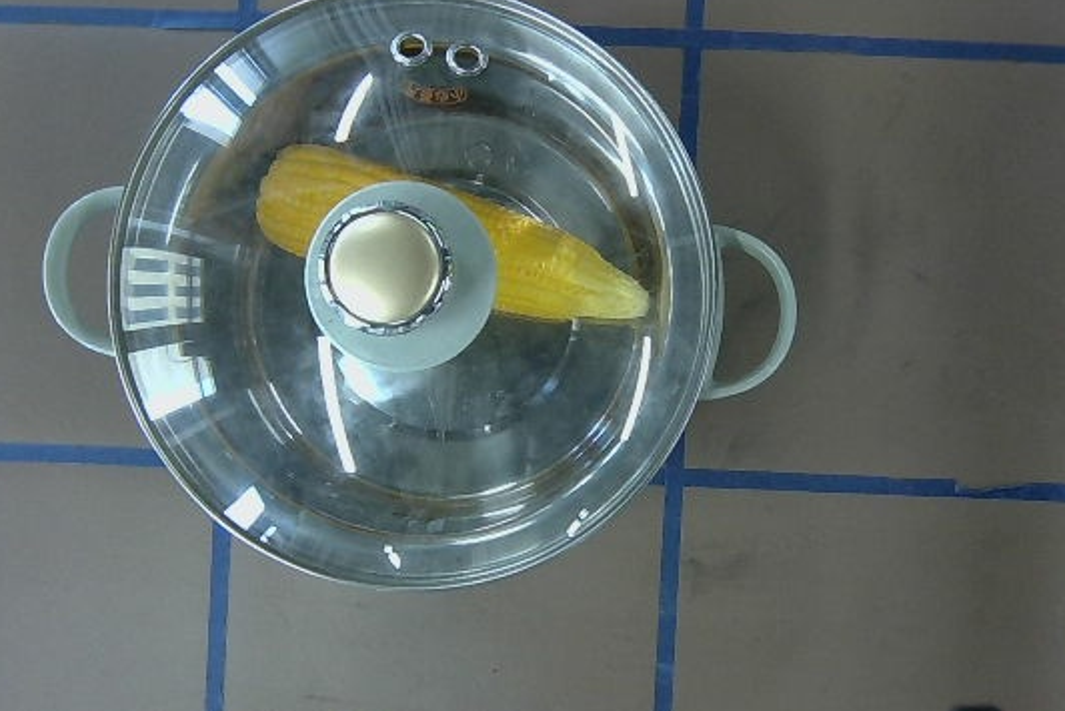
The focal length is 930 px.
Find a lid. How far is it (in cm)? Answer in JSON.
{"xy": [413, 267], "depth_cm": 30.8}
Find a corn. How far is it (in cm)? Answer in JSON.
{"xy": [551, 277], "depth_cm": 41.5}
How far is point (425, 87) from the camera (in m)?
0.402
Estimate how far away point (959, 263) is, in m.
0.501
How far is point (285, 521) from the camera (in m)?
0.393
